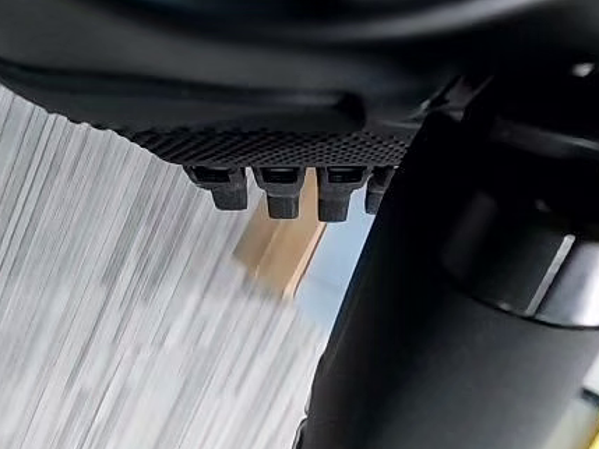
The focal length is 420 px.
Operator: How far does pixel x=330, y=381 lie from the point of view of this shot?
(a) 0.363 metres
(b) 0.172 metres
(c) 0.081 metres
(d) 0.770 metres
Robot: c
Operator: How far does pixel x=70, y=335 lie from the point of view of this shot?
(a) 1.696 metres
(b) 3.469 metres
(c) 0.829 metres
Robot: c
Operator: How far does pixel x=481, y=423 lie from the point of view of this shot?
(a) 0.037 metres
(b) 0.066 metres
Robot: b
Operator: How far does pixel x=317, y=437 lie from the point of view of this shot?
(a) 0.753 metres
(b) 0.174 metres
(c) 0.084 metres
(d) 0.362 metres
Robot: c
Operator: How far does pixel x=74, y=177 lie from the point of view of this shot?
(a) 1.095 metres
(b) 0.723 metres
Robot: b
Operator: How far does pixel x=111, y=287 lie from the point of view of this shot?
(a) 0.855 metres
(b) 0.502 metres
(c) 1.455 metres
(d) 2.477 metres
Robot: a
